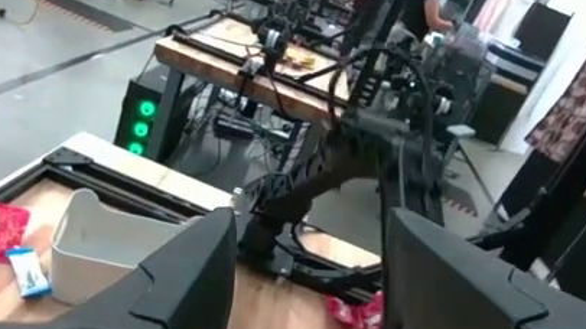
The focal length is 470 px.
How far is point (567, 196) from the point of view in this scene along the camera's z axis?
0.656 m

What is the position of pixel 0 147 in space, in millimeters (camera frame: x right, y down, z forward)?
(-1425, -81, 2206)

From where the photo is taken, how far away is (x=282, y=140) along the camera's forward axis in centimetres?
296.6

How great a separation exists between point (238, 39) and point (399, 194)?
1.811 meters

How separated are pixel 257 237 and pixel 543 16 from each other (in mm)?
4317

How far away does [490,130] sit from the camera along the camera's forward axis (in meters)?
4.131

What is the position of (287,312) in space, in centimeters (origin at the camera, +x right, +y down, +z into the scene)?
(-0.8, 21.8, 69.8)

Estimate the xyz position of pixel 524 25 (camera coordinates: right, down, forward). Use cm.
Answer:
(204.9, -123.8, 417.3)

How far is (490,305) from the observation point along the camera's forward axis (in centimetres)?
6.8

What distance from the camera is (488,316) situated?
0.068 metres

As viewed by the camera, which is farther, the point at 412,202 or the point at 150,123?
the point at 150,123

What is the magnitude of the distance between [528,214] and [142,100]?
6.231 ft

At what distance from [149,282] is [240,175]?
2572 mm

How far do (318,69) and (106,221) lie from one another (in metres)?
1.597

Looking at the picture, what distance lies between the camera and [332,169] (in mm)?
533

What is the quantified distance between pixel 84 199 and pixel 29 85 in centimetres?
267.4

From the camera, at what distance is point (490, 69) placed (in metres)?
3.325

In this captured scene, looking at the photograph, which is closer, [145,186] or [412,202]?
[412,202]

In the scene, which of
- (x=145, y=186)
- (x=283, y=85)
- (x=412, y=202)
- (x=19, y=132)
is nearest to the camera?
(x=412, y=202)

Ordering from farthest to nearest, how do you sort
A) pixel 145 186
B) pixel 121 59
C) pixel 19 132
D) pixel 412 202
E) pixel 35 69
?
pixel 121 59
pixel 35 69
pixel 19 132
pixel 145 186
pixel 412 202

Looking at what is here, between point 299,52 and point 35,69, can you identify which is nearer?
point 299,52

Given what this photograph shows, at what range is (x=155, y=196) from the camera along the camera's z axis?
2.616 ft

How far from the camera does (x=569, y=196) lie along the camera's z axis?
65.6 cm
